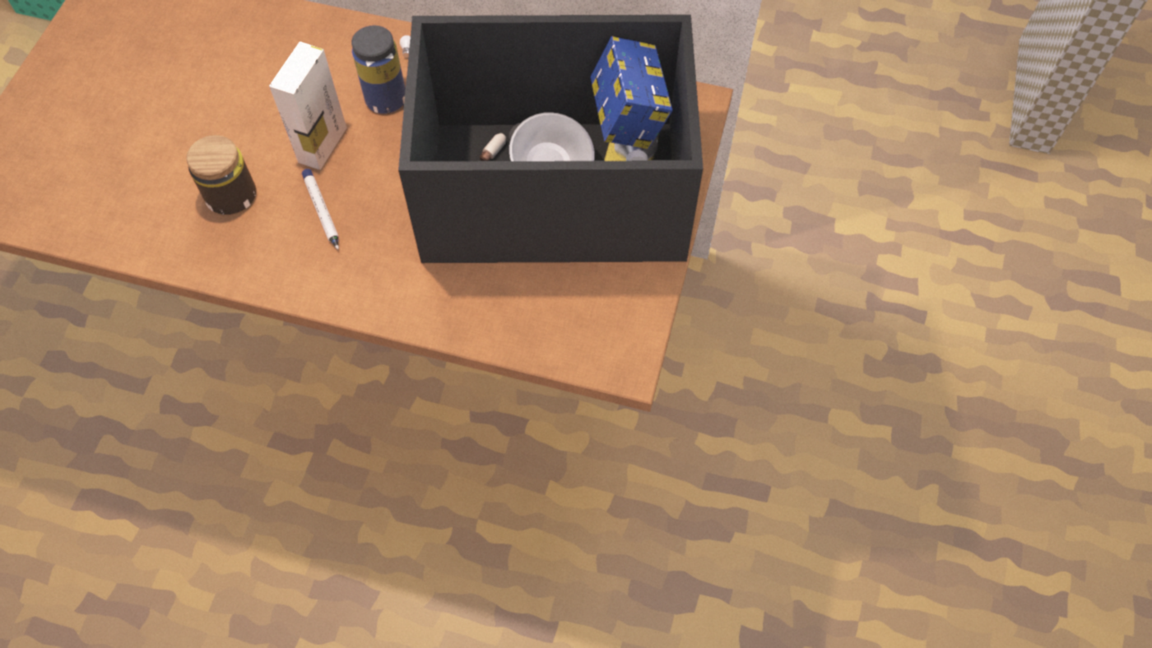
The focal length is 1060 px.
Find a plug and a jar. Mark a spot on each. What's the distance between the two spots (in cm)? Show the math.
Plug: pixel (493, 147), depth ~ 158.2 cm
Jar: pixel (378, 69), depth ~ 154.6 cm
Offset in the image plane ~ 19.7 cm
Depth offset = 158.2 - 154.6 = 3.6 cm
Distance = sqrt(offset in the image plane**2 + depth offset**2) = sqrt(19.7**2 + 3.6**2) = 20.0 cm
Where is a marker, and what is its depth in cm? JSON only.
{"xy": [320, 206], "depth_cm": 153.8}
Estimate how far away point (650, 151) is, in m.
1.487
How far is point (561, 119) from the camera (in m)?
1.559
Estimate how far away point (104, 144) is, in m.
1.611
